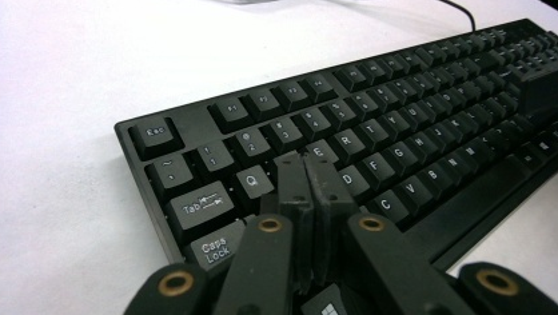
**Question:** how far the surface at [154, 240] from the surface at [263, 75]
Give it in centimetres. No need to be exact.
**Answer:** Straight line: 13cm.

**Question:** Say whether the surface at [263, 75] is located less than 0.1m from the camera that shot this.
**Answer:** No.

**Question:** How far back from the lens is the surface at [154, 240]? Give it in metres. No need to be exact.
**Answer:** 0.12m from the camera.

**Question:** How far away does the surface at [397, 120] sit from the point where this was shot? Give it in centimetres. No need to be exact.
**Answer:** That's 17cm.

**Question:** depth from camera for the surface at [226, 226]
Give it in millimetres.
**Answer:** The depth is 113mm.

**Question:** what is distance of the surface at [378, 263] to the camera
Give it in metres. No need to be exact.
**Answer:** Around 0.06m.

